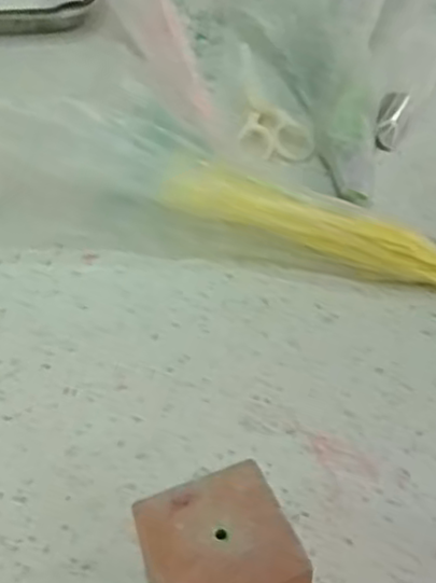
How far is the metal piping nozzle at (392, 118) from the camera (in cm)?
51.5
